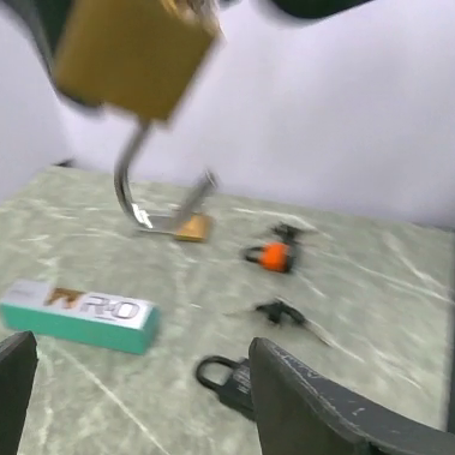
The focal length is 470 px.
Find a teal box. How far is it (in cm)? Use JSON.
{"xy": [107, 321], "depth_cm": 51.5}
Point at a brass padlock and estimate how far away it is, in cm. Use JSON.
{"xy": [131, 54], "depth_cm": 12.5}
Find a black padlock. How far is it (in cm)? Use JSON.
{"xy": [235, 393], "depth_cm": 45.2}
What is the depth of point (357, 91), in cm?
62.8
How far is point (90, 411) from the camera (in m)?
0.480
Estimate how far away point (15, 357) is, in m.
0.129
